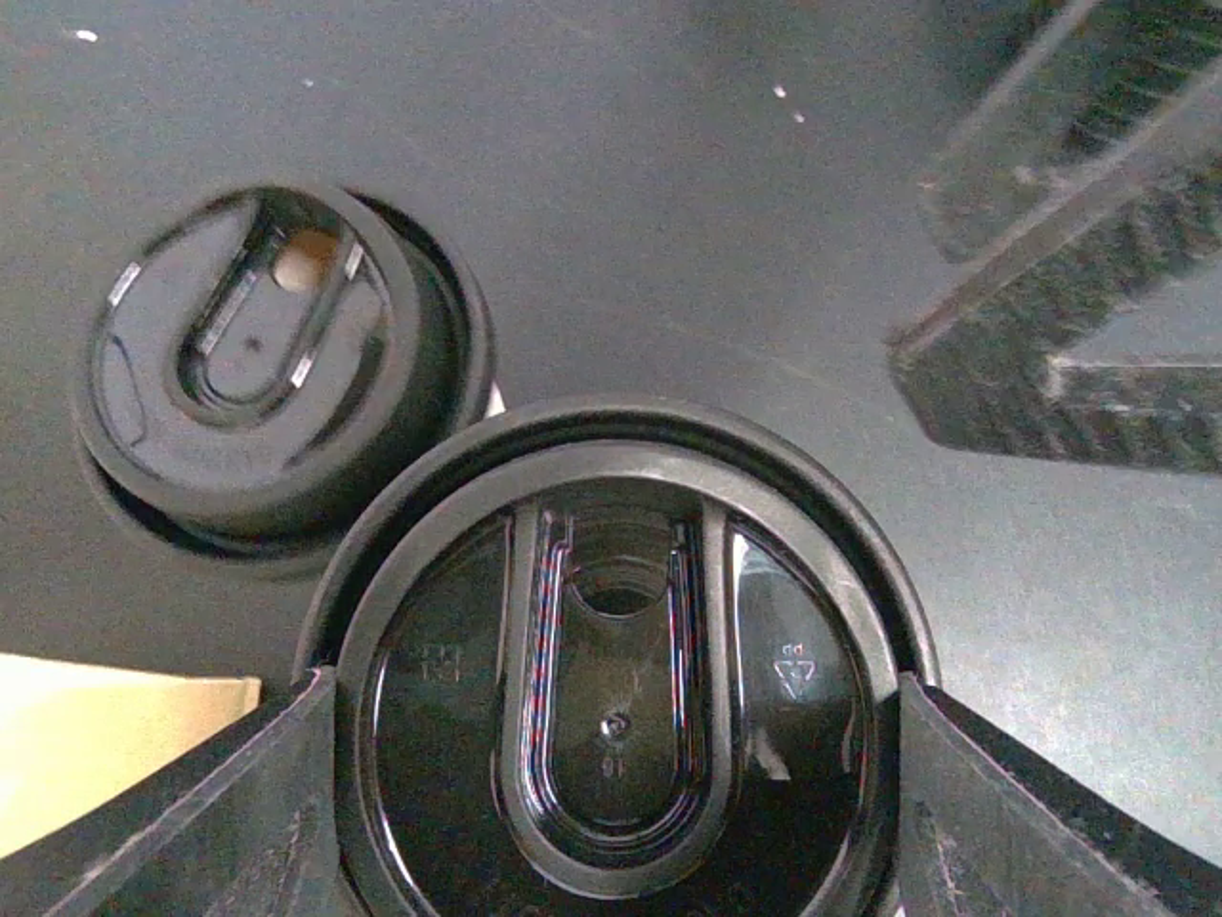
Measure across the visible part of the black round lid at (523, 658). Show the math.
Physical size ~ 8.3 cm
Edge pixels: (300, 658), (932, 658)
Size in pixels = 932 - 300 = 632 px
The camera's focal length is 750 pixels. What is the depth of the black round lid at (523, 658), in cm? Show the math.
Distance from the camera = focal length * physical size / size in pixels = 750 * 8.3 / 632 = 9.8 cm
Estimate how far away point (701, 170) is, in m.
0.29
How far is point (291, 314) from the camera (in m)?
0.15
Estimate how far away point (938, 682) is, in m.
0.10
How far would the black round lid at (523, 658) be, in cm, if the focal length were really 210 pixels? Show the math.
Distance from the camera = focal length * physical size / size in pixels = 210 * 8.3 / 632 = 2.8 cm
